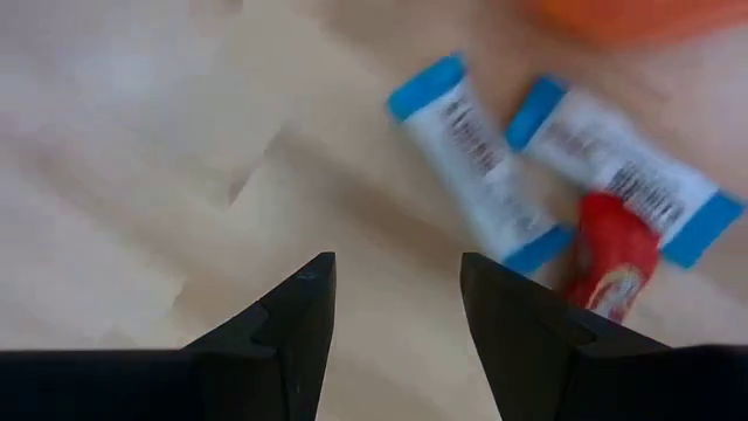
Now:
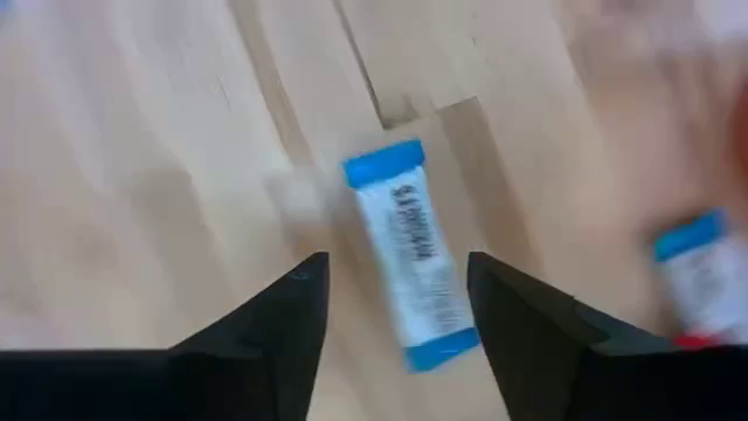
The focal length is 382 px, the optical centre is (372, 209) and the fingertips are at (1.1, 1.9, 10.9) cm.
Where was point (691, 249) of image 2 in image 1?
[546, 118]
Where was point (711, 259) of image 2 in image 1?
[565, 118]
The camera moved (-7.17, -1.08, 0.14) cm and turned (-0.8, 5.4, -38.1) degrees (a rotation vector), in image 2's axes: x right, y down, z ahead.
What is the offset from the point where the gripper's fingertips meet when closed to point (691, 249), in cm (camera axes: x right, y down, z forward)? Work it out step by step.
Same point in image 1: (546, 118)
Lens distortion: small
With the camera's turn undone = (546, 118) rotated by (0.8, -5.4, 38.1) degrees = (526, 227)
Disparity in x = 526 − 691 = -165 px
Pixels from centre = 526 − 372 = 154 px
Depth = (focal length × move right − pixels from centre × move ahead) ÷ disparity = (382 × (-7.17) − 154 × 0.14) ÷ (-165) = (-2738.94 − 21.56) ÷ (-165) = -2760.5 ÷ (-165) = 16.7 cm
Right of the camera ≈ 14.2 cm
Down from the camera ≈ 1.8 cm
Offset = (right, down, depth) − fingertips = (14.2, 1.8, 16.7) − (1.1, 1.9, 10.9) = (13.1, -0.1, 5.8) cm
Between the fingers? no
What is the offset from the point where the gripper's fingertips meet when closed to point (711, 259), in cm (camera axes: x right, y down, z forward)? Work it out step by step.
Same point in image 1: (565, 118)
Lens distortion: small
With the camera's turn undone = (565, 118) rotated by (0.8, -5.4, 38.1) degrees = (540, 238)
Disparity in x = 540 − 711 = -171 px
Pixels from centre = 540 − 372 = 168 px
Depth = (focal length × move right − pixels from centre × move ahead) ÷ disparity = (382 × (-7.17) − 168 × 0.14) ÷ (-171) = (-2738.94 − 23.52) ÷ (-171) = -2762.46 ÷ (-171) = 16.2 cm
Right of the camera ≈ 14.6 cm
Down from the camera ≈ 2.1 cm
Offset = (right, down, depth) − fingertips = (14.6, 2.1, 16.2) − (1.1, 1.9, 10.9) = (13.5, 0.2, 5.3) cm
Between the fingers? no
